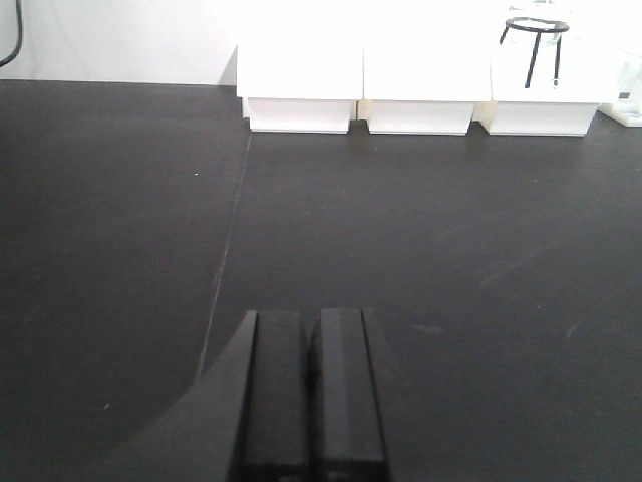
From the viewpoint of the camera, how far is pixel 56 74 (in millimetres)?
814

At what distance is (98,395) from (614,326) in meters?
0.343

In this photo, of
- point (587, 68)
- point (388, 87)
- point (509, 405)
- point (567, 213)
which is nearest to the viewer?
point (509, 405)

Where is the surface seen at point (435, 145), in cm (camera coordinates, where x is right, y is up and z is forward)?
(16.2, 9.3, 62.9)

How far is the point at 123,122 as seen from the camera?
665 mm

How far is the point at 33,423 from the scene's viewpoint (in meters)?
0.273

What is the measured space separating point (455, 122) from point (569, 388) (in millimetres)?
415

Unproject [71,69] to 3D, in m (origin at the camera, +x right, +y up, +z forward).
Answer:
(-0.384, 0.241, 0.811)

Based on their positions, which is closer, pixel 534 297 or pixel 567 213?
pixel 534 297

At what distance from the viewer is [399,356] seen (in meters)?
0.320

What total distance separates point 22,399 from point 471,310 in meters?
0.295

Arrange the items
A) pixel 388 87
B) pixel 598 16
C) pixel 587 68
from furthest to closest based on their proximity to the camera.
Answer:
pixel 598 16 > pixel 587 68 > pixel 388 87

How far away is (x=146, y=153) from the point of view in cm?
58.3

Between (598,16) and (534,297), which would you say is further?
(598,16)

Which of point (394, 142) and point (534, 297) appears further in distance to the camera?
point (394, 142)

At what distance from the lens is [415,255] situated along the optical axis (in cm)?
41.9

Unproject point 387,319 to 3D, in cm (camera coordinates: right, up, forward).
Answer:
(5.6, -7.2, 35.0)

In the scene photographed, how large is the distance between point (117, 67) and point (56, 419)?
0.664 meters

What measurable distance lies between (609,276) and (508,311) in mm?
107

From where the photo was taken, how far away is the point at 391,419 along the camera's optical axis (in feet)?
0.252

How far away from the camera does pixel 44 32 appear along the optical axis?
78.2 centimetres

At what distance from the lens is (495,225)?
18.25 inches
